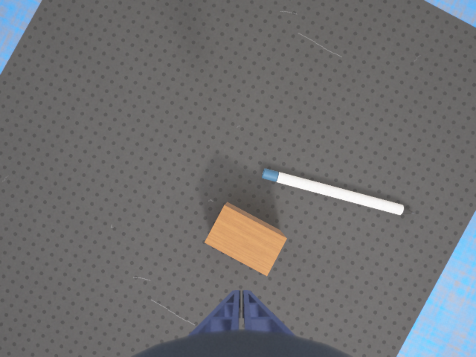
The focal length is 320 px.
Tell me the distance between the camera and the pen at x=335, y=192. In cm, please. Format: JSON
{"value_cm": 29}
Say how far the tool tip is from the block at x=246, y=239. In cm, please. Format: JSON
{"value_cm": 10}
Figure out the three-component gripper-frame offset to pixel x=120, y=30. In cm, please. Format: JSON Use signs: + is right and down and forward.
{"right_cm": -11, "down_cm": -20, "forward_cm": 14}
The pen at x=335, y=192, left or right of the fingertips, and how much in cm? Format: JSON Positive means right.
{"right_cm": 8}
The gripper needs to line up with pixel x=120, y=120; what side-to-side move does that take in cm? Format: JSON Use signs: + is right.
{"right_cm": -11}
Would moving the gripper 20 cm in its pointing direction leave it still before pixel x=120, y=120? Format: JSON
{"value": false}
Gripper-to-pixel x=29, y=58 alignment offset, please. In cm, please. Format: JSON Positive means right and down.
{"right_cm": -20, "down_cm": -17}
